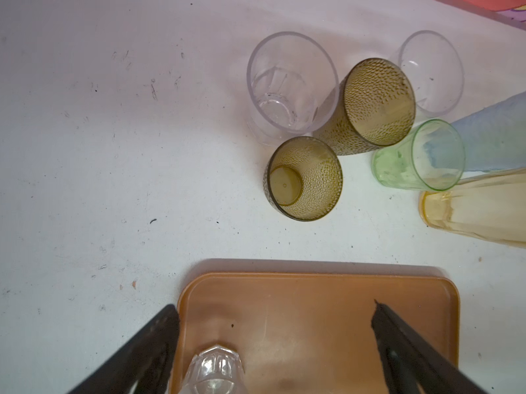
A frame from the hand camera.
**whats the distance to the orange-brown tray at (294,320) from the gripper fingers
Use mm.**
roughly 201 mm

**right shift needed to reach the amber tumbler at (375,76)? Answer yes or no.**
yes

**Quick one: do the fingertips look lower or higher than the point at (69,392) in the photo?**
higher

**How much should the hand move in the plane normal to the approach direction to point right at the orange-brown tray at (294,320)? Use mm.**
right by 25 mm, down by 164 mm

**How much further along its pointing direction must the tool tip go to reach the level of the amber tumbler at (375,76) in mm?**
roughly 182 mm

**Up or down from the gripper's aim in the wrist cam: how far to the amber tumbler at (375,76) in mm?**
up by 87 mm

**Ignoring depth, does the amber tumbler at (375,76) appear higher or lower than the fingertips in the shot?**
higher

